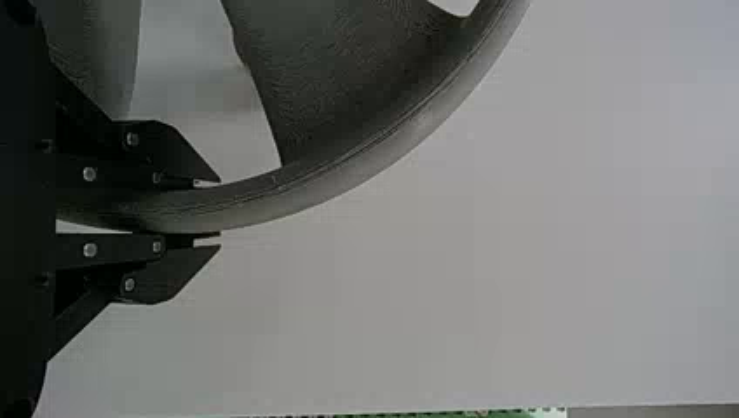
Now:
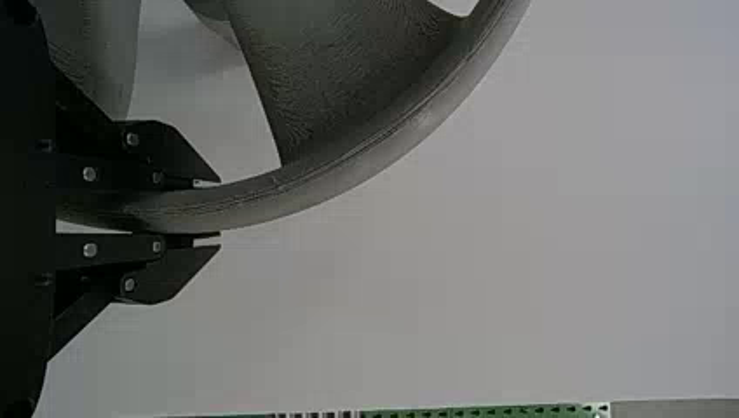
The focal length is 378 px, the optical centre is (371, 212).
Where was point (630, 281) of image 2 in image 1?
[590, 305]
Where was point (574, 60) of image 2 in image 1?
[550, 121]
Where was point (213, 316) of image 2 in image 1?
[236, 327]
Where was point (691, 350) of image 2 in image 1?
[636, 364]
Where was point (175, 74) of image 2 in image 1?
[212, 110]
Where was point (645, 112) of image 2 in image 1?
[605, 167]
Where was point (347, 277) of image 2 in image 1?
[357, 296]
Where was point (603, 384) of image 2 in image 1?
[567, 392]
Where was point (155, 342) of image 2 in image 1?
[182, 349]
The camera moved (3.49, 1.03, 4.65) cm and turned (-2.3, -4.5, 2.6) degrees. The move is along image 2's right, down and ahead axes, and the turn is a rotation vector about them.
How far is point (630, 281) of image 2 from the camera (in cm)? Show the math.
In image 1: (590, 305)
Lens distortion: small
Without the rotation = (590, 305) rotated by (2.3, 4.5, -2.6) degrees = (633, 282)
Shift in x = 633 - 630 = 3 px, too small to triangulate
Estimated depth: about 29.1 cm
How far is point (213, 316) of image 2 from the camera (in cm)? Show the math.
In image 1: (236, 327)
Lens distortion: small
Without the rotation = (236, 327) rotated by (2.3, 4.5, -2.6) degrees = (275, 313)
Shift in x = 275 - 213 = 62 px
Pixels from centre = 275 - 371 = -96 px
Depth = (focal length * move right - pixels from centre * move ahead) / shift = (378 * 3.49 - (-96) * 4.65) / 62 = (1319.22 - (-446.4)) / 62 = 1765.62 / 62 = 28.5 cm
